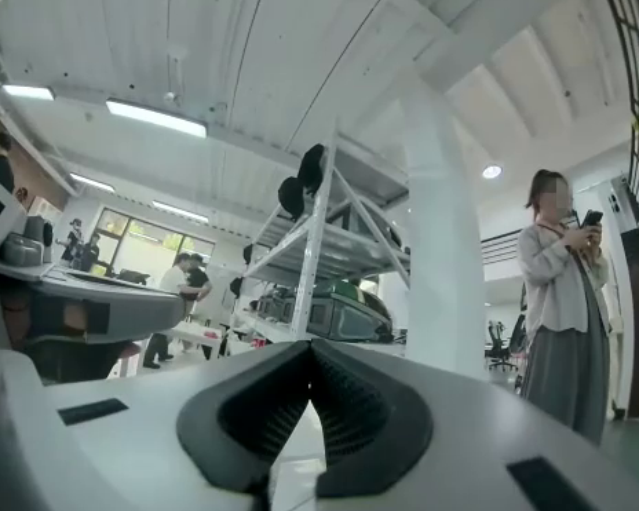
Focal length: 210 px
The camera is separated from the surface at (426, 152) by 89.1 cm.
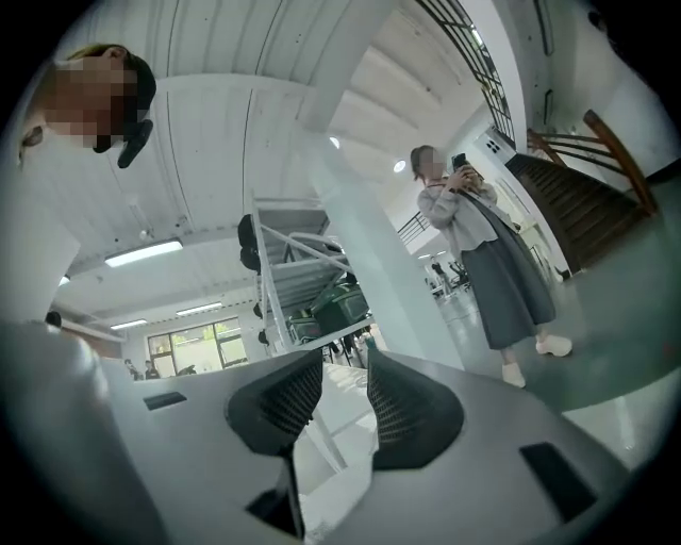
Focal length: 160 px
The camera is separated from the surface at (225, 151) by 115.4 cm.
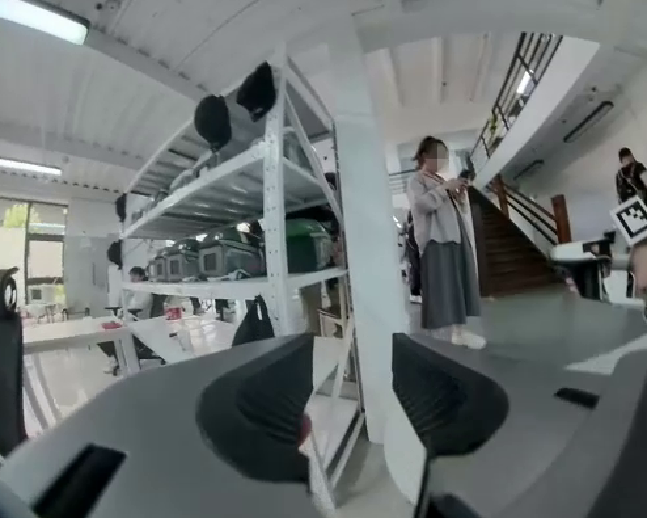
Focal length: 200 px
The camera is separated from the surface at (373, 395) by 87.7 cm.
